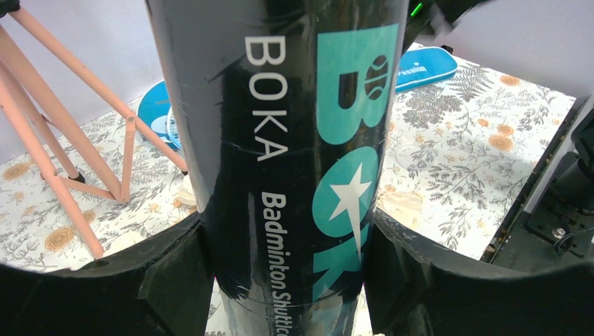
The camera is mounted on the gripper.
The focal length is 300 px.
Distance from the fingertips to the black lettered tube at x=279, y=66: 10cm.
